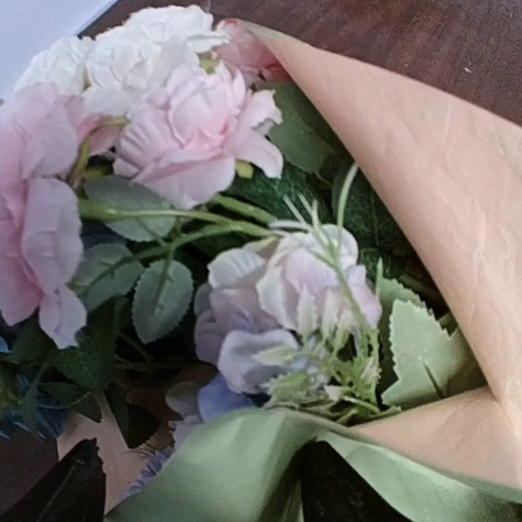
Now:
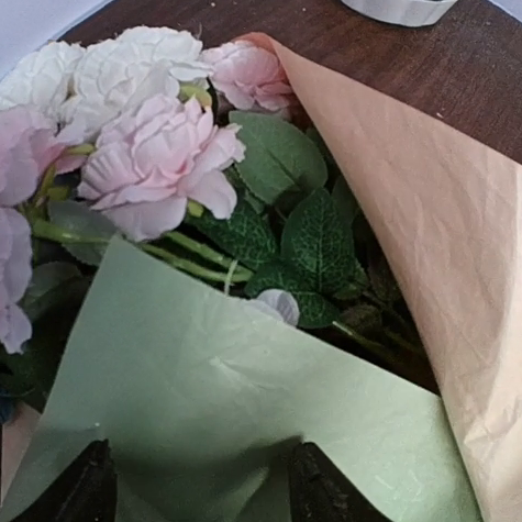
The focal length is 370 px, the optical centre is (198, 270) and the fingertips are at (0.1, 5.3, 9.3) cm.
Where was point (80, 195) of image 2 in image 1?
[117, 173]
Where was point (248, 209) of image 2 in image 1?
[293, 174]
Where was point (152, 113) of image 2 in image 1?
[183, 79]
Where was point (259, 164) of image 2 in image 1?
[295, 131]
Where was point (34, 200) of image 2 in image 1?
[72, 179]
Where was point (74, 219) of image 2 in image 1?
[115, 195]
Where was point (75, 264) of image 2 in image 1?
[122, 243]
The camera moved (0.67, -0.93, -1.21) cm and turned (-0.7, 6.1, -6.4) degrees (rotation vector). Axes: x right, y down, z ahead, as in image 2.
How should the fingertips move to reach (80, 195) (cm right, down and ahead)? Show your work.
In image 1: (117, 173)
Lens distortion: small
Without the rotation = (117, 173) rotated by (0.7, -6.1, 6.4) degrees = (86, 154)
Shift in y = 154 − 195 = -41 px
Pixels from centre = 154 − 270 = -116 px
Depth = (focal length × move down − pixels from centre × move ahead) / shift = (370 × (-0.93) − (-116) × (-1.21)) / (-41) = (-344.1 − 140.36) / (-41) = -484.46 / (-41) = 11.8 cm
Right of the camera ≈ -3.9 cm
Down from the camera ≈ -2.5 cm
From the fingertips = (right, down, depth) − fingertips = (-3.9, -2.5, 11.8) − (0.1, 5.3, 9.3) = (-4.0, -7.8, 2.5) cm
Between the fingers? no
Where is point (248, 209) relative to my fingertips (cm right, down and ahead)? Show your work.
In image 1: (293, 174)
Lens distortion: too large to triangulate
Depth ≈ 13.7 cm
Right of the camera = (x − centre x) × depth / focal length = (248 − 198) × 13.7 / 370 = 1.9 cm
Down from the camera = (y − centre y) × depth / focal length = (209 − 270) × 13.7 / 370 = -2.3 cm
From the fingertips = (right, down, depth) − fingertips = (1.9, -2.3, 13.7) − (0.1, 5.3, 9.3) = (1.8, -7.6, 4.4) cm
Between the fingers? no
